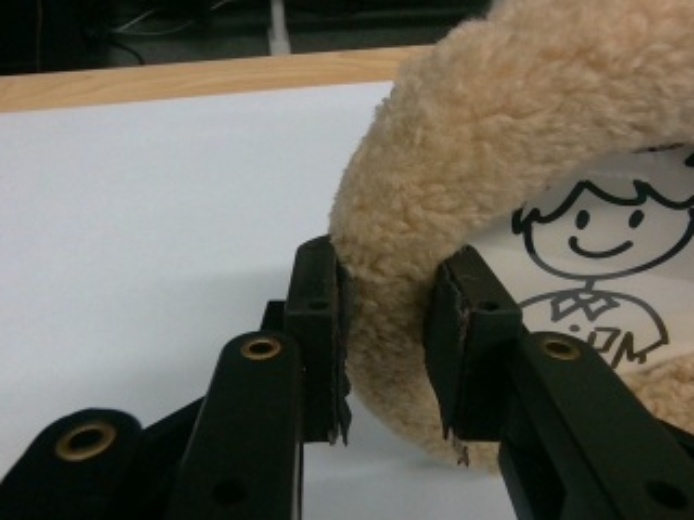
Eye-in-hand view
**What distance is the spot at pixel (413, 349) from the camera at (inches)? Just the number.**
3.9

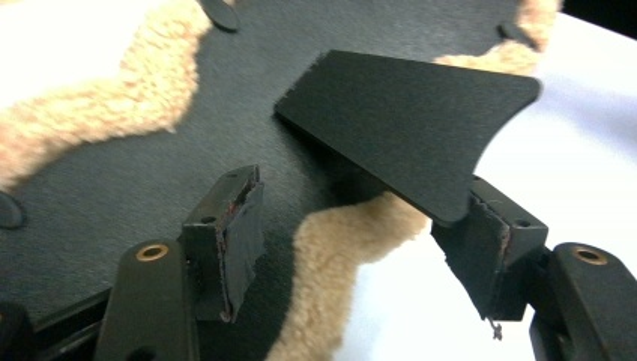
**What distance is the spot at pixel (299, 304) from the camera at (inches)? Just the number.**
4.2

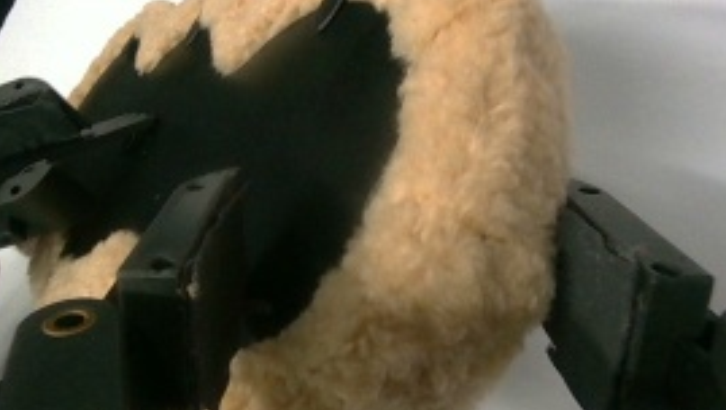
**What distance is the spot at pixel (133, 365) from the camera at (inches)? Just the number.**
2.7

